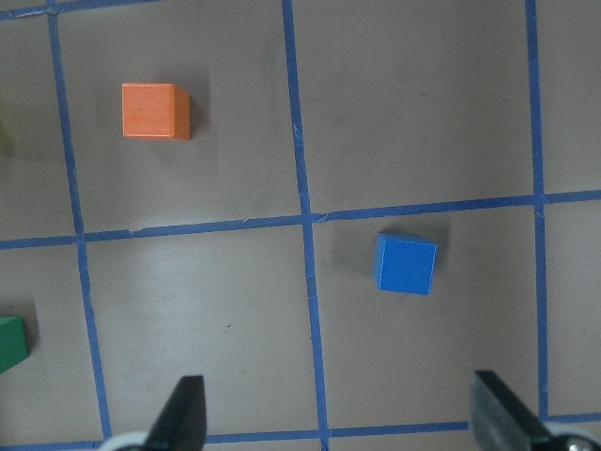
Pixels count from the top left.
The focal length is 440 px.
Query: A person stands in front of the camera, facing it. Which of their hands, left or right, is nearer to the blue block at x=404, y=265?
Result: Left
Query: If the photo were flipped upside down, which of the green cube at x=13, y=345 or the blue block at x=404, y=265 would end up nearer the bottom edge?
Result: The blue block
Query: Loading items starting from the right side of the image, is the blue block at x=404, y=265 loaded before or after the green cube at x=13, y=345?
Result: Before
Query: Pushing it toward the image centre, which direction does the green cube at x=13, y=345 go: right or left?
Result: Right
